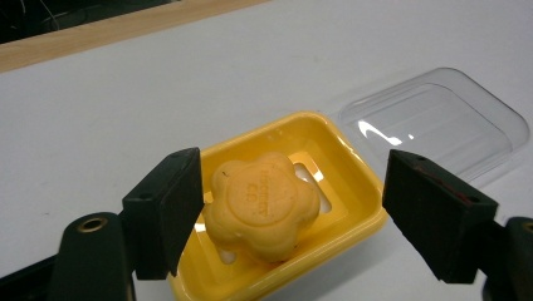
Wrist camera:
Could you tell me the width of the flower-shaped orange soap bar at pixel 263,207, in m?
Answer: 0.058m
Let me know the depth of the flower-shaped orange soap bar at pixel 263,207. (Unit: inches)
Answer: 5.6in
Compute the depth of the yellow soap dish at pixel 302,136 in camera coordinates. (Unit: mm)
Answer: 201mm
